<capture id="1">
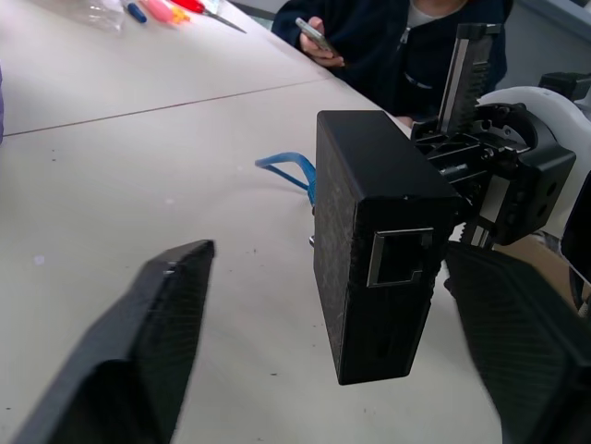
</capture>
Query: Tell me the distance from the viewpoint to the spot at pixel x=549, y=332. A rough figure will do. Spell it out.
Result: Sixty-one millimetres
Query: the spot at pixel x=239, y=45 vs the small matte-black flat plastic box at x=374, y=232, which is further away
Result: The spot at pixel x=239, y=45
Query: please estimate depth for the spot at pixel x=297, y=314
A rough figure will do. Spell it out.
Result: Two hundred eighteen millimetres
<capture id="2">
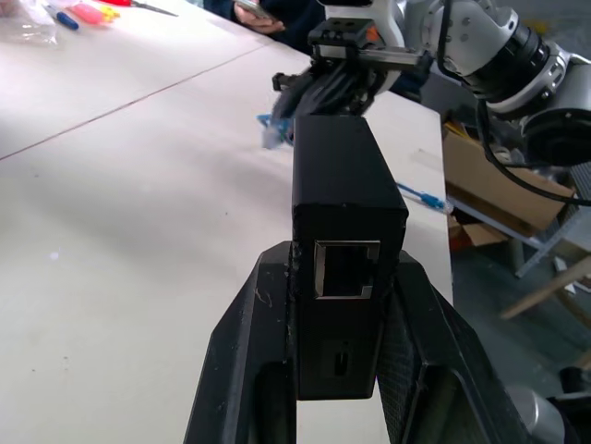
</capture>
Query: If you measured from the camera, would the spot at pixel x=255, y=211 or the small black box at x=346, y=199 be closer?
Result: The small black box at x=346, y=199
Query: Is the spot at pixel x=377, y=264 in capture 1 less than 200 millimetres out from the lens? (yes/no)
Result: Yes
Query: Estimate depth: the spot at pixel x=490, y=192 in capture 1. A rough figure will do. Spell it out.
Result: One hundred thirty-three millimetres
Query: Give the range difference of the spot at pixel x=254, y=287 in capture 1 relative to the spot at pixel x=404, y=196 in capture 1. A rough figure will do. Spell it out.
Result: One hundred thirty-six millimetres
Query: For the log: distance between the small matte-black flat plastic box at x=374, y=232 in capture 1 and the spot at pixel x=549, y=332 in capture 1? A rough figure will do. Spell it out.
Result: Thirty-eight millimetres
